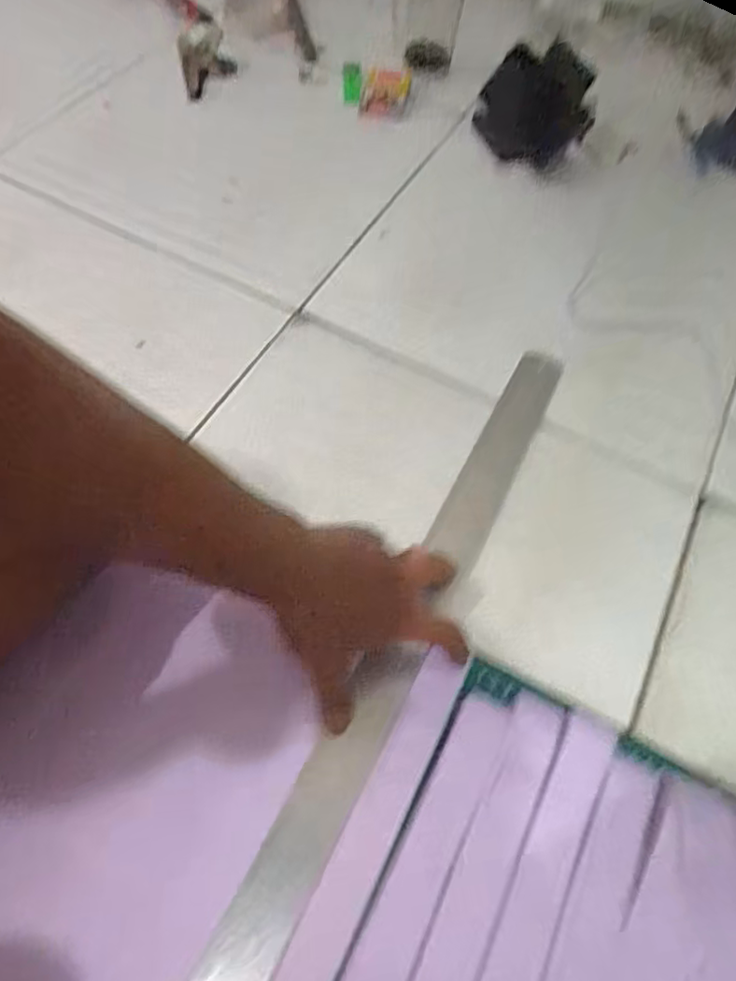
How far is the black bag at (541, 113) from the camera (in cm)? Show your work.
Edge pixels: (528, 44), (529, 166)
Physical span ≈ 13.7 cm
Span in the image = √((529 − 528)² + (166 − 44)²) = 122 px
Focal length ≈ 630 px
Distance = focal length × physical span / span in the image = 630 × 13.7 / 122 = 70.7 cm
